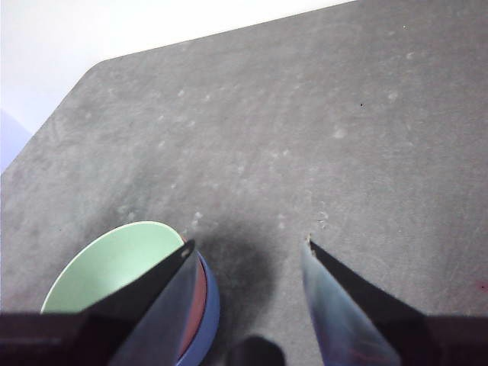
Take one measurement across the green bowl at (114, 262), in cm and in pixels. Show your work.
True span ≈ 13.7 cm
Edges: (43, 304), (169, 226)
Span in the image = √((169 − 43)² + (304 − 226)²) = 148 px
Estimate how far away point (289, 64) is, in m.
0.604
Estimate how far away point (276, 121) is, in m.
0.526
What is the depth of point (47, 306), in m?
0.322
